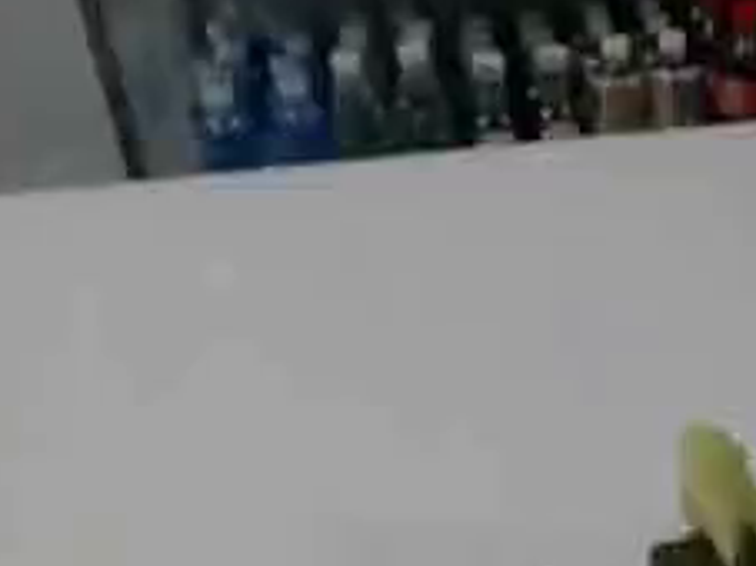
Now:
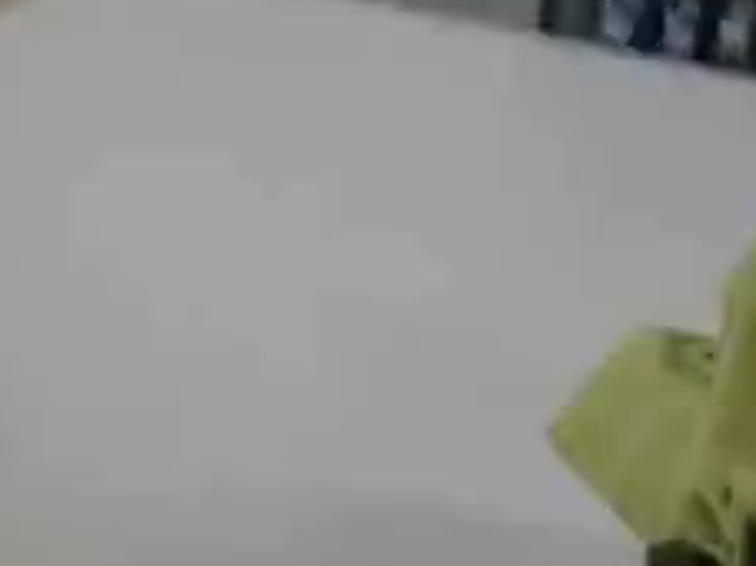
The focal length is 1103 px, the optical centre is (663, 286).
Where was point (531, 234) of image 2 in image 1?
out of view
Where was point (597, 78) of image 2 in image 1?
[81, 232]
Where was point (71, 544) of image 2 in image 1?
out of view
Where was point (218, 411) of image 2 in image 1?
out of view
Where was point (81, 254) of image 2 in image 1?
out of view
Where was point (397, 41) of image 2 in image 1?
out of view
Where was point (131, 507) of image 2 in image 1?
out of view
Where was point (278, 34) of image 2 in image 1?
out of view
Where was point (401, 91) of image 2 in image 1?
out of view
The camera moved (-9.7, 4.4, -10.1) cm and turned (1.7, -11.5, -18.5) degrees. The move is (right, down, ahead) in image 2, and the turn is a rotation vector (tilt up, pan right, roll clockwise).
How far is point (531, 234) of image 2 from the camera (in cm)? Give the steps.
Same point in image 1: out of view, so can't triangulate
Depth ≈ 44.6 cm
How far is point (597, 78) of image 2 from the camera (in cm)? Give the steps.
Same point in image 1: (81, 232)
Lens distortion: small
Corrected for the turn = (81, 232) rotated by (-1.7, 11.5, 18.5) degrees = (375, 133)
Parallax in x = 375 - 597 = -222 px
Pixels from centre = 375 - 663 = -288 px
Depth = (focal length * move right - pixels from centre * move ahead) / parallax = (1103 * (-9.7) - (-288) * (-10.1)) / (-222) = (-10699.1 - 2908.8) / (-222) = -13607.9 / (-222) = 61.3 cm
